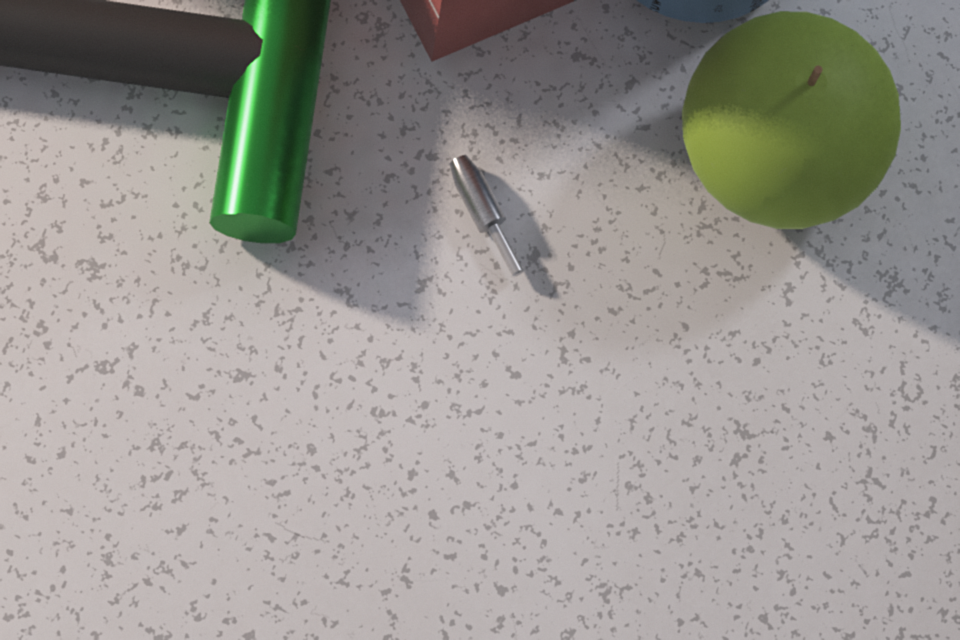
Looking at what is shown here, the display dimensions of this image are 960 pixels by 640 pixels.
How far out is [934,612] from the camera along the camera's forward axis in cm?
79.0

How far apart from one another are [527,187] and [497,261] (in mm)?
27

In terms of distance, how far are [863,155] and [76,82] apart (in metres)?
0.248

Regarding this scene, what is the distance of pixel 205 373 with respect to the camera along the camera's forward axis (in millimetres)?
793

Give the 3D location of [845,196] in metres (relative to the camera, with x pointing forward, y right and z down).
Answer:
(0.782, 0.111, -0.037)

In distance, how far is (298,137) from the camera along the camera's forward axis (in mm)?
795

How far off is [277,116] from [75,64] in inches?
2.60

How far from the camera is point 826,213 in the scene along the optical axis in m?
0.787

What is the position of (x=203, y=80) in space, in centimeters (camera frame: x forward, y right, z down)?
(80.1, -8.6, -7.4)

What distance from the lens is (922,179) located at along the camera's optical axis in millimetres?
831

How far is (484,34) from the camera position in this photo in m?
0.828

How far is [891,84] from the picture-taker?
0.786m

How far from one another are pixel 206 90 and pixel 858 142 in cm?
20.3

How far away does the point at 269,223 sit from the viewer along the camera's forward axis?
2.585 ft

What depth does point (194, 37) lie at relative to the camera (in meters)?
0.798

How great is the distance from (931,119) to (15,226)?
296 mm

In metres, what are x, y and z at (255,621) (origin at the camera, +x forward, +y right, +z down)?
(0.772, -0.067, 0.090)

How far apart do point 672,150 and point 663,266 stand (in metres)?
0.039
